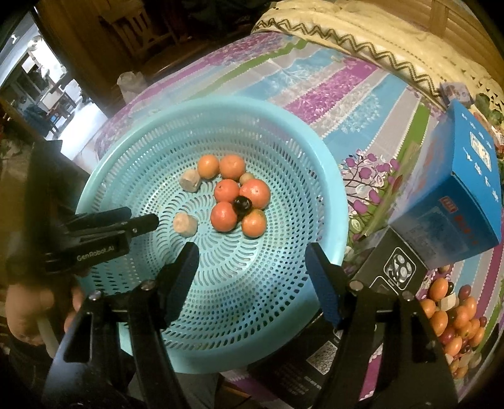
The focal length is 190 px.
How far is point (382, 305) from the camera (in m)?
0.06
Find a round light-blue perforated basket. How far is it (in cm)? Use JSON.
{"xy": [251, 297], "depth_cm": 22.4}
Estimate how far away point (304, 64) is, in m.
0.44
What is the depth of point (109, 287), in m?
0.18
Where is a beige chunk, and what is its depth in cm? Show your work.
Position in the image: (184, 223)
Endpoints: (173, 219), (196, 230)
Size in pixels = √((196 - 173)² + (230 - 219)²) = 25 px
Actual size ≈ 3.7 cm
Distance from the camera = focal length · actual size / size in pixels = 190 · 3.7 / 25 = 28.1 cm
